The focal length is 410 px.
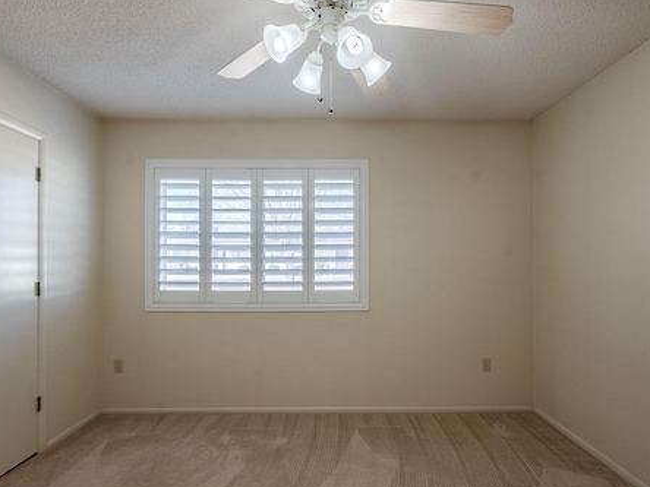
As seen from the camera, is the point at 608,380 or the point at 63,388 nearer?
the point at 608,380

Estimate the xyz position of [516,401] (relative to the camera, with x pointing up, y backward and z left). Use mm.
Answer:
(-1405, -3552, -1697)

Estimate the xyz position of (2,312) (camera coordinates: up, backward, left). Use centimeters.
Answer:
(-43, -258, 198)

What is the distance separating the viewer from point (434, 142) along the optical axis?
368 centimetres

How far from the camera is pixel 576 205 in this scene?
3.02 metres

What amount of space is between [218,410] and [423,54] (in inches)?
126

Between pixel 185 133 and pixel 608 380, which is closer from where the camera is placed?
pixel 608 380

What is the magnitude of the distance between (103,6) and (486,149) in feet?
9.84

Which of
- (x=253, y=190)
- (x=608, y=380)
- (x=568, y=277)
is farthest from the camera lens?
(x=253, y=190)

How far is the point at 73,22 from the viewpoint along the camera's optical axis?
2248 mm

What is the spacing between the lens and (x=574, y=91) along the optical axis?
3.04m

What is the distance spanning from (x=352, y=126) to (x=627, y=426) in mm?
2969

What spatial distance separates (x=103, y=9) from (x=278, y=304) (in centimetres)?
237

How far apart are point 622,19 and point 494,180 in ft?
5.32

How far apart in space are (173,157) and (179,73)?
1036 mm

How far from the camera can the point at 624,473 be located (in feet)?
7.91

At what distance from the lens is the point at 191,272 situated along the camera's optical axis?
3.61 meters

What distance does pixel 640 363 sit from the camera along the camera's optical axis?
2.35m

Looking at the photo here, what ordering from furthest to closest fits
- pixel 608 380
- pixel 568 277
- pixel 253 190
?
pixel 253 190 > pixel 568 277 > pixel 608 380

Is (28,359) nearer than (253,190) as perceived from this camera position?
Yes

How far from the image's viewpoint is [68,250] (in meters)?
3.21

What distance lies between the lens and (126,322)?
3.63 metres

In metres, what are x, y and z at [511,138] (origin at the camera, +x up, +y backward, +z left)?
(0.94, -3.67, -1.67)
